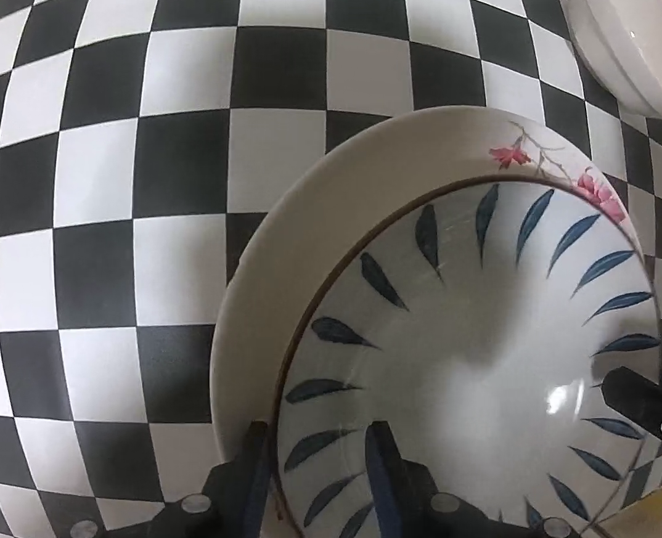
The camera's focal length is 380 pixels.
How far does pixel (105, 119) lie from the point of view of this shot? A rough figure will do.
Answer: 18 cm
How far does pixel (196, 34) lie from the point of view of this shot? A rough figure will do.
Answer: 19 cm
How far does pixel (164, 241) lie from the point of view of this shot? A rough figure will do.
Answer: 20 cm
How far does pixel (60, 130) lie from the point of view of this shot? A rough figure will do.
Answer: 18 cm
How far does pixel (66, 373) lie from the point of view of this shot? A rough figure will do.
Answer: 18 cm
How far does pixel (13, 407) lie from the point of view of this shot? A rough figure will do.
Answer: 17 cm
